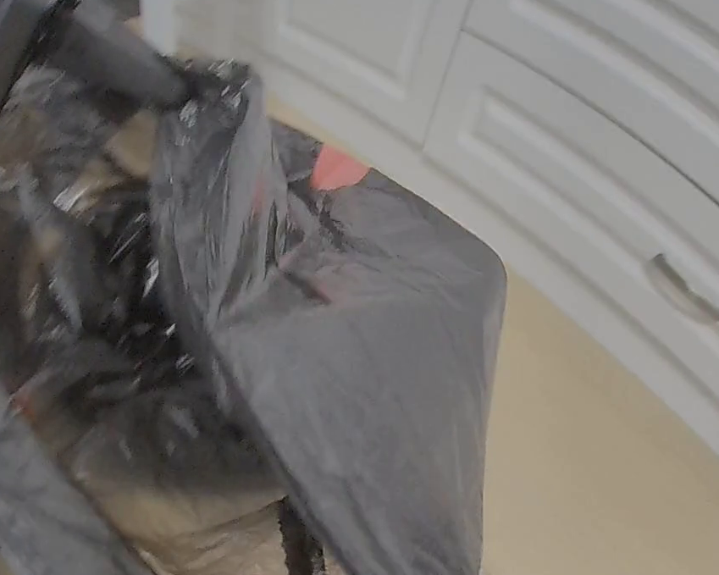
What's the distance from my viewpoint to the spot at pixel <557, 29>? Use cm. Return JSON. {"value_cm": 42.6}
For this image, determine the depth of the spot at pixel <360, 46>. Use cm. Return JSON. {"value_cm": 64.3}
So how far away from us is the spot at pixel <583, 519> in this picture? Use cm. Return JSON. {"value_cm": 38.9}
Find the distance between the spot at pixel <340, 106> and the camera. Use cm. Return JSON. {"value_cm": 73.8}
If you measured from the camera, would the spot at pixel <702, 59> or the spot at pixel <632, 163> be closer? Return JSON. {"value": "spot at pixel <702, 59>"}
